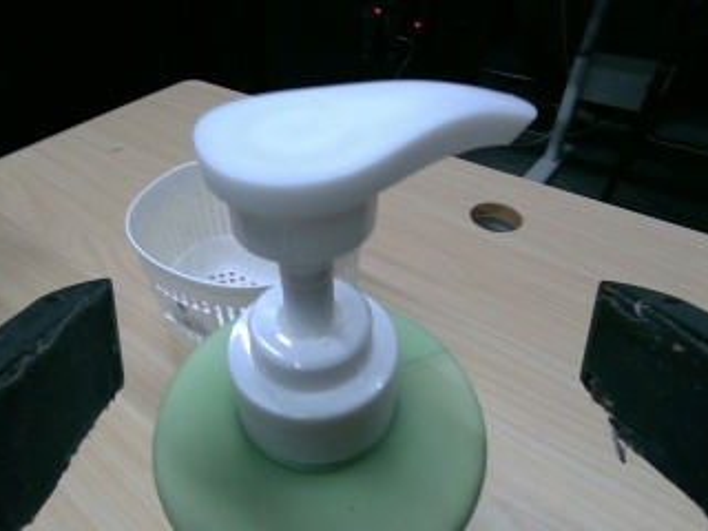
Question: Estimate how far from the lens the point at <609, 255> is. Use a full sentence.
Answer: From the lens, the point at <609, 255> is about 44.4 cm away.

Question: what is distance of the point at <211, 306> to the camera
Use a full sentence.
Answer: Measured from the camera, the point at <211, 306> is 27.5 cm away.

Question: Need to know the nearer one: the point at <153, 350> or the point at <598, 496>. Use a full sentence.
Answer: Of the point at <153, 350> and the point at <598, 496>, the camera is closer to the point at <598, 496>.

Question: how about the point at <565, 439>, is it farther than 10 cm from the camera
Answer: yes

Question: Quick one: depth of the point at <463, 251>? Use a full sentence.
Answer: The estimated depth of the point at <463, 251> from the camera is 44.5 cm.

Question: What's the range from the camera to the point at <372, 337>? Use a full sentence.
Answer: The point at <372, 337> is at a depth of 9.5 cm.

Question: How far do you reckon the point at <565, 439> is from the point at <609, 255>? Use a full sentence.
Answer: A string stretched from the point at <565, 439> to the point at <609, 255> would measure 20.1 cm.

